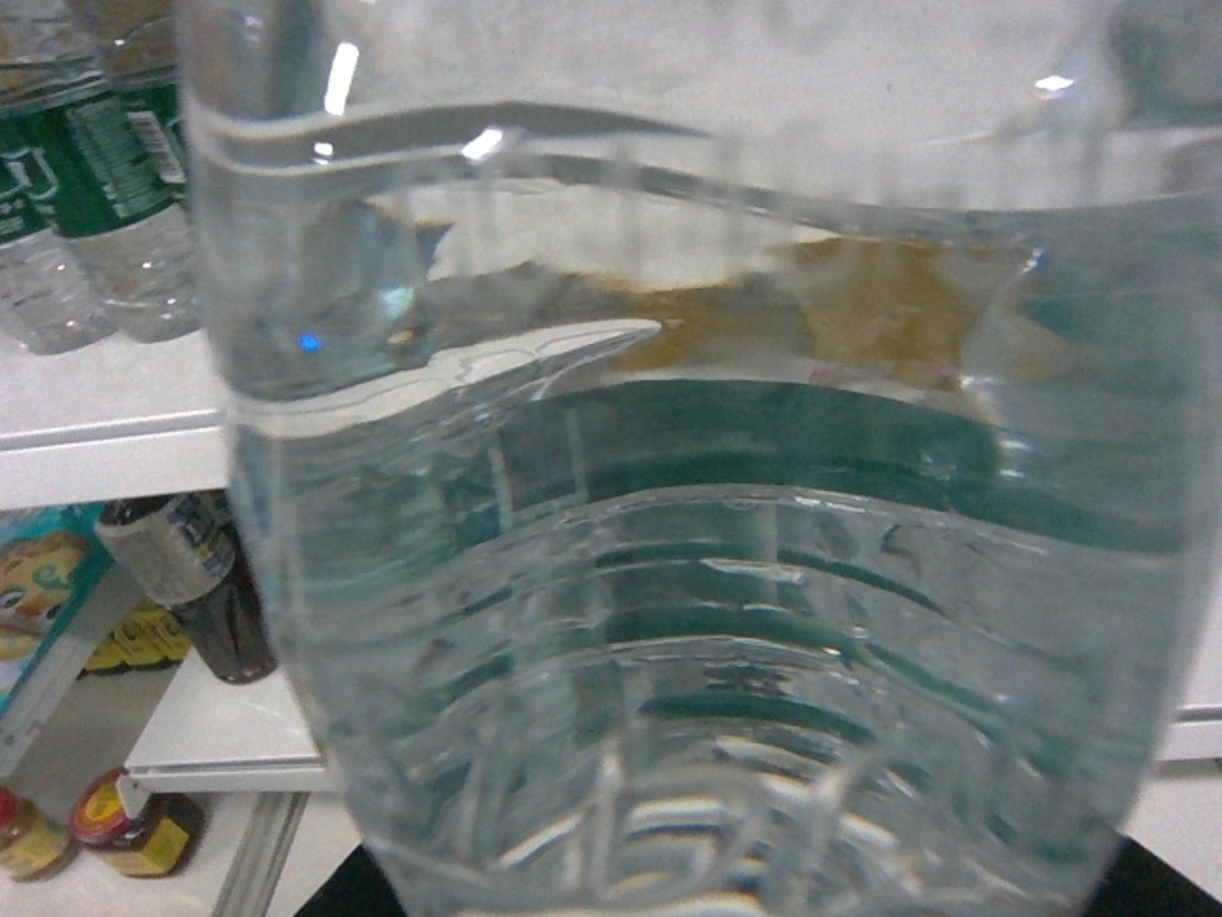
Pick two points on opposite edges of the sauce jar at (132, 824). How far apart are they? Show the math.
True size ~ 11.3 cm
Edges: (79, 801), (191, 851)
Apparent size = sqrt((191 - 79)**2 + (851 - 801)**2) = 123 px
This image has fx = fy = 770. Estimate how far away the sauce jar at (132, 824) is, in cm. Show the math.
Distance = focal length * true size / apparent size = 770 * 11.3 / 123 = 70.7 cm
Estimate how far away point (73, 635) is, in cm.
59.9
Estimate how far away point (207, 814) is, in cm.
80.0
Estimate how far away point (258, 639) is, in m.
0.593
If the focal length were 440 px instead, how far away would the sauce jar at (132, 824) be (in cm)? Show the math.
Distance = focal length * true size / apparent size = 440 * 11.3 / 123 = 40.4 cm
